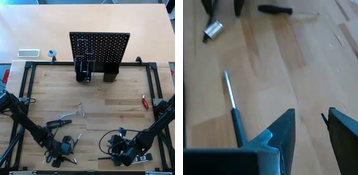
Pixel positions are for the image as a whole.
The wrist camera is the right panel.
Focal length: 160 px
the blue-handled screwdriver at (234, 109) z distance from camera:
20cm
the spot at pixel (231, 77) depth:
22cm
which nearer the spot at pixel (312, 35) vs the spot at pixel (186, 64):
the spot at pixel (312, 35)
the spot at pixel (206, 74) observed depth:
24cm
